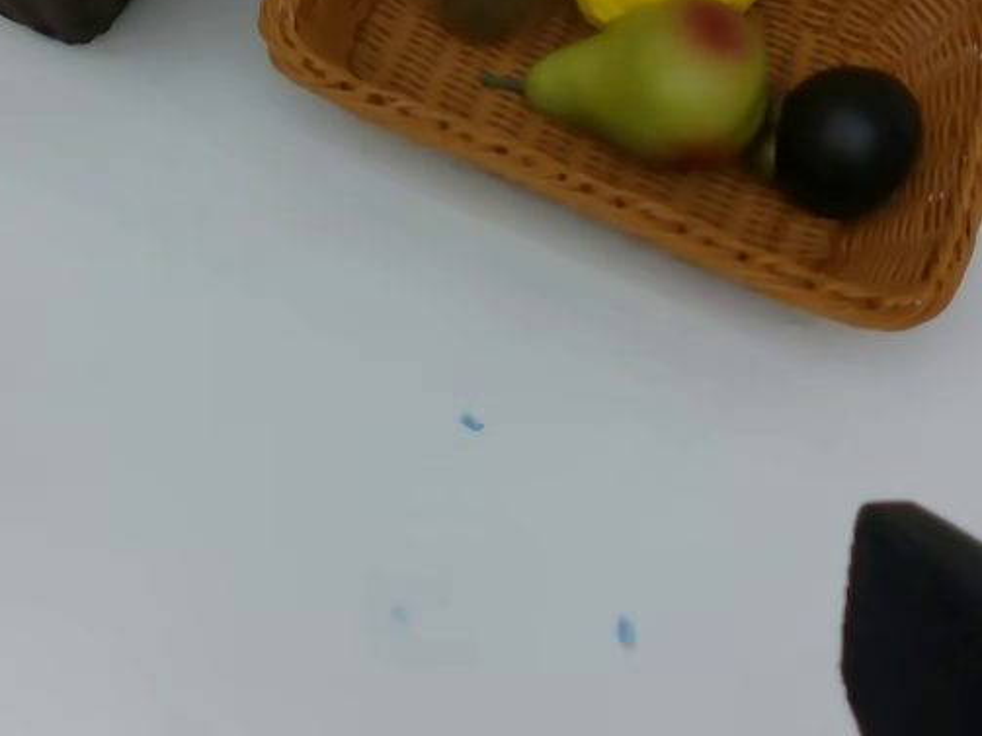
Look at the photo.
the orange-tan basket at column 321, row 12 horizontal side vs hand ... left
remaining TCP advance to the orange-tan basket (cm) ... 42.6
